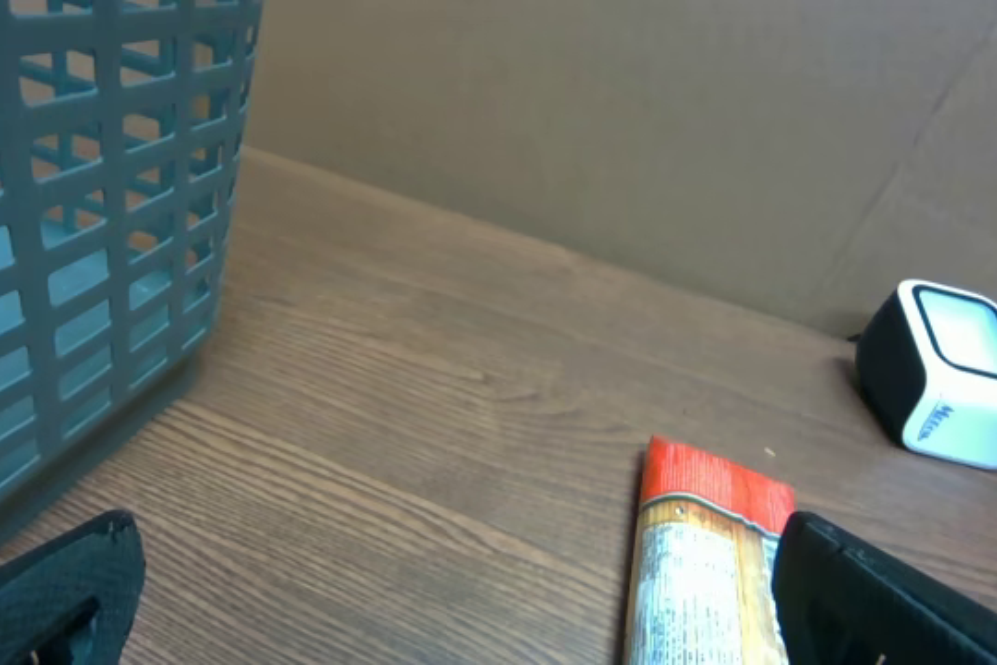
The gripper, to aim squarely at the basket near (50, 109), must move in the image up.
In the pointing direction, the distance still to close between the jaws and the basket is 11.2 cm.
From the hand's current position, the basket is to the left.
